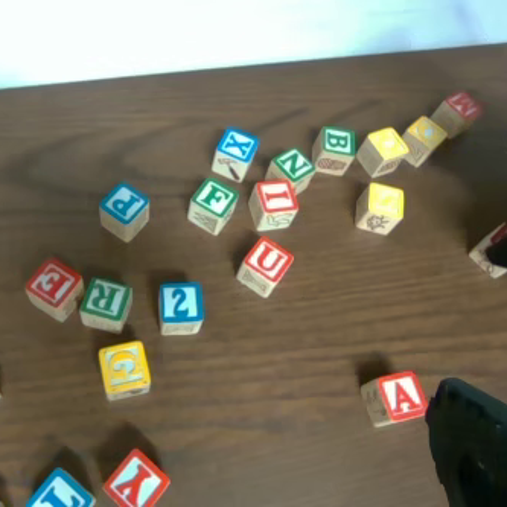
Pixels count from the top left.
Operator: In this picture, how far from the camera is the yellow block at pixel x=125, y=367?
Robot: 32.9 cm.
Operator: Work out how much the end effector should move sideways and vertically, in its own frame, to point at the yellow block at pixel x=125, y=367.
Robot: Left 4.1 cm, then down 15.3 cm.
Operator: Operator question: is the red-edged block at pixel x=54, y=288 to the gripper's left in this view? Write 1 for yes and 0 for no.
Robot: 1
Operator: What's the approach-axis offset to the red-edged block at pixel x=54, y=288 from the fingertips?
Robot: 22.6 cm.
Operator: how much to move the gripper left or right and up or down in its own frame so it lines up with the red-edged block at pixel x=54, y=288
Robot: Left 9.4 cm, then down 11.7 cm.
